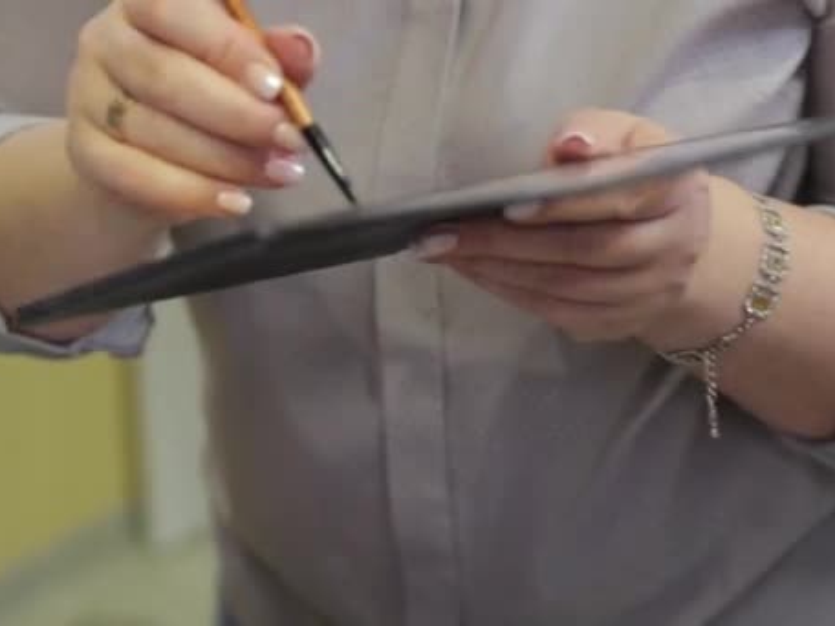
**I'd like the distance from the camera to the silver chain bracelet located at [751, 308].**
It's 91.7 centimetres away.

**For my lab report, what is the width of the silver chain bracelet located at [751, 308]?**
1.1 centimetres or so.

